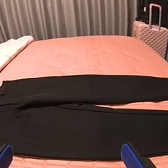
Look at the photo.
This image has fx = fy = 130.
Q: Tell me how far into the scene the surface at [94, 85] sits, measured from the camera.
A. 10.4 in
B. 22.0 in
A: B.
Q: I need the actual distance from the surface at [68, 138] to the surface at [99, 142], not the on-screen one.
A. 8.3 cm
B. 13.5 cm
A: A.
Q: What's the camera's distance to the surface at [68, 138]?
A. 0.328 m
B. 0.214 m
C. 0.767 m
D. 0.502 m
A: A.
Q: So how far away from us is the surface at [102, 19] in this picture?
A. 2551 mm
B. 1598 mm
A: B.
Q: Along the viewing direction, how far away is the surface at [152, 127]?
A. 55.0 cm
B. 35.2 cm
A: B.
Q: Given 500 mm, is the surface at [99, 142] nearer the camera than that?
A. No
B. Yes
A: B.
